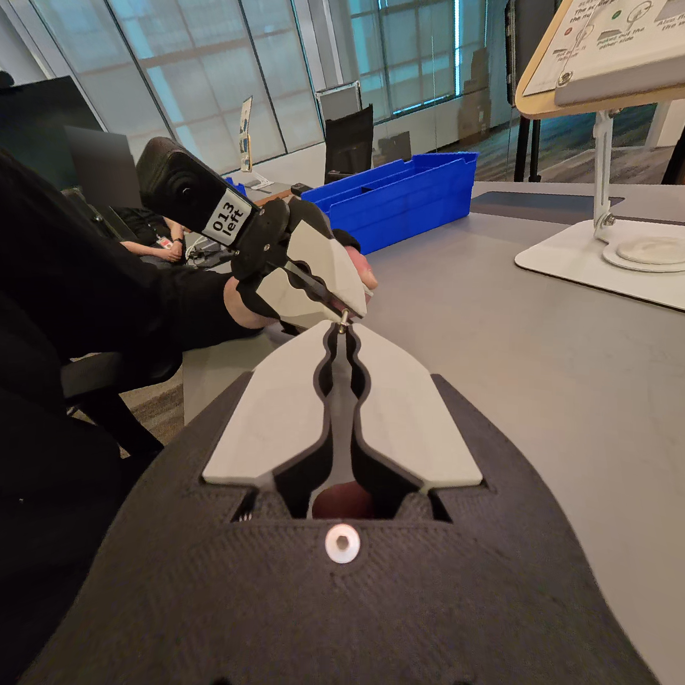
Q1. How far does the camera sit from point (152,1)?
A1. roughly 3.429 m

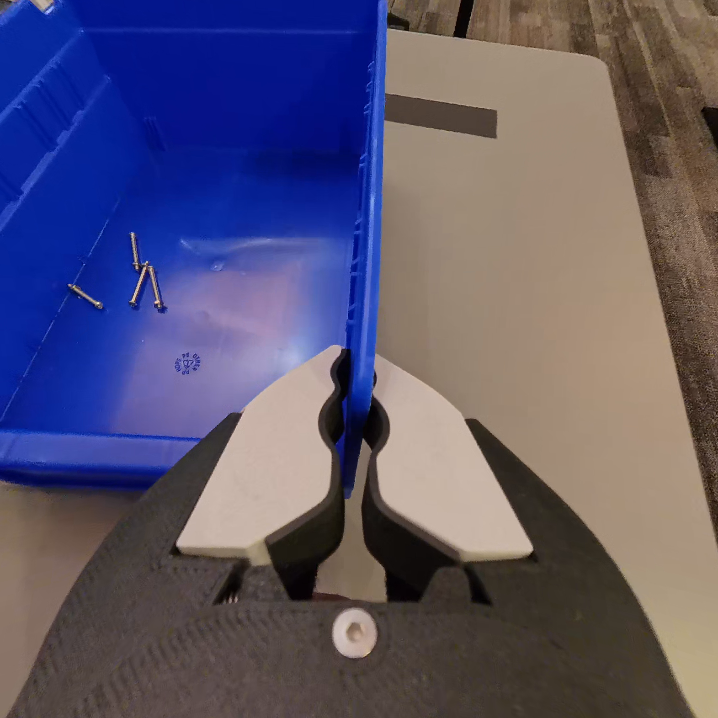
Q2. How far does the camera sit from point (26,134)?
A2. roughly 0.214 m

